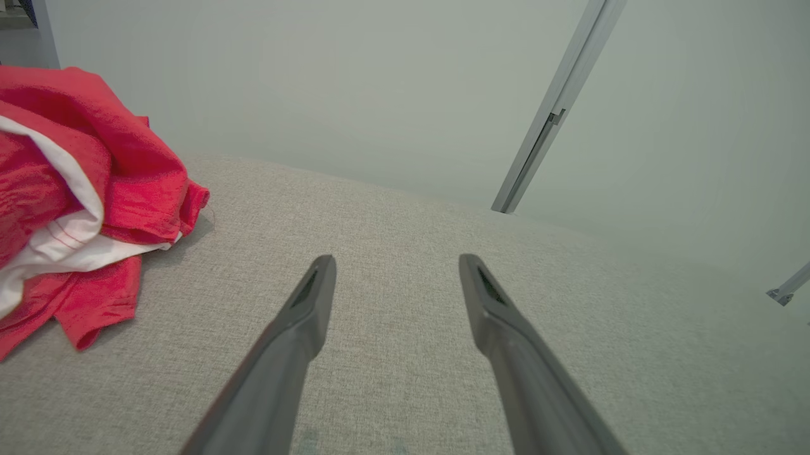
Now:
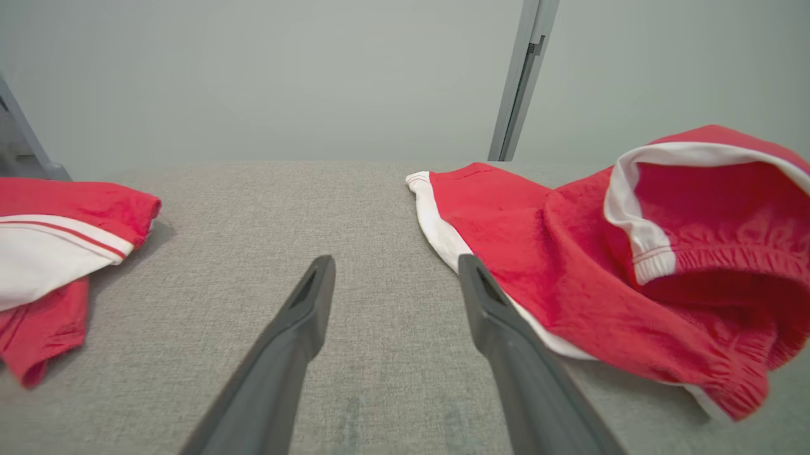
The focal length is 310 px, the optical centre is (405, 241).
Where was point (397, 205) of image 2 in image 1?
[421, 240]
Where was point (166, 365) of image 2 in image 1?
[214, 352]
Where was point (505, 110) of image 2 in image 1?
[517, 165]
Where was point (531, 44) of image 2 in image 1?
[552, 114]
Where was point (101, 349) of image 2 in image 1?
[151, 325]
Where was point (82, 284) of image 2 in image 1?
[137, 260]
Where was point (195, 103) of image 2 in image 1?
[232, 95]
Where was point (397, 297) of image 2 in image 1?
[421, 326]
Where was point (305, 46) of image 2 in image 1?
[350, 69]
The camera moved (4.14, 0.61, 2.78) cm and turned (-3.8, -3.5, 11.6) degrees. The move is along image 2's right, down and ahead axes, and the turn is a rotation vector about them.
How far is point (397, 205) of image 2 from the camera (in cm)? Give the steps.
Match in image 1: (421, 240)
Lens distortion: small
With the camera's turn undone = (421, 240) rotated by (3.8, 3.5, -11.6) degrees = (437, 214)
Shift in x = 437 - 397 = 40 px
Pixels from centre = 437 - 405 = 32 px
Depth = (focal length × move right - pixels from centre × move ahead) / shift = (310 × 4.14 - 32 × 2.78) / 40 = (1283.4 - 88.96) / 40 = 1194.44 / 40 = 29.9 cm
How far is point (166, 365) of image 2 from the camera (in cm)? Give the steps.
Match in image 1: (214, 352)
Lens distortion: small
With the camera's turn undone = (214, 352) rotated by (3.8, 3.5, -11.6) degrees = (266, 358)
Shift in x = 266 - 166 = 100 px
Pixels from centre = 266 - 405 = -139 px
Depth = (focal length × move right - pixels from centre × move ahead) / shift = (310 × 4.14 - (-139) × 2.78) / 100 = (1283.4 - (-386.42)) / 100 = 1669.82 / 100 = 16.7 cm
